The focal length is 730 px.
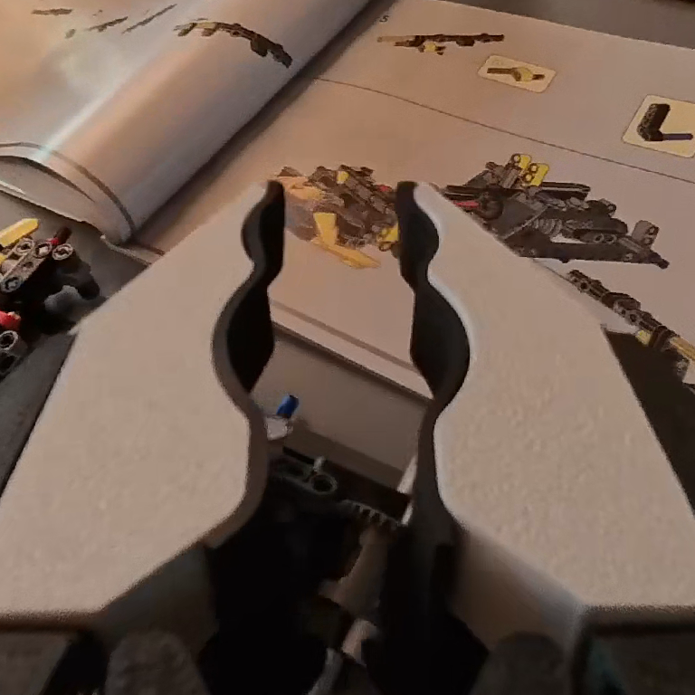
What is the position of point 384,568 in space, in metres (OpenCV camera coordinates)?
(0.009, 0.051, 0.181)

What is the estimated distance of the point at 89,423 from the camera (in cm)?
8.3

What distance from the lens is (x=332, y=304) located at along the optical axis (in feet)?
0.82

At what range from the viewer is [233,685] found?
0.628 feet

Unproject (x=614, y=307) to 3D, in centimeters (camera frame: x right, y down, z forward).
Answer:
(8.5, -1.4, 23.1)

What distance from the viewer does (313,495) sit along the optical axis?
0.18 metres

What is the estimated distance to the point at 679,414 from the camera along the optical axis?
0.275 feet

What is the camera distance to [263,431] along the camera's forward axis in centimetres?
8.3

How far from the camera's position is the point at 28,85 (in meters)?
0.36

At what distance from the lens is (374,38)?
0.33m

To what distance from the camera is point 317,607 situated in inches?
7.21
